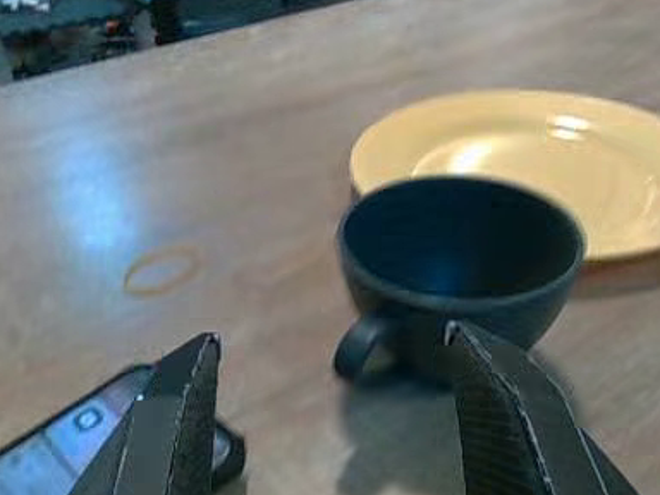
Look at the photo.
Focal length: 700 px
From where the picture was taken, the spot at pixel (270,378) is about 0.312 m away.
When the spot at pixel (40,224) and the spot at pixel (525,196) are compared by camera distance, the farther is the spot at pixel (40,224).
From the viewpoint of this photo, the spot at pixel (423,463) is 0.271 m away.
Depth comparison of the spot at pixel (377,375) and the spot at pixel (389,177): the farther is the spot at pixel (389,177).
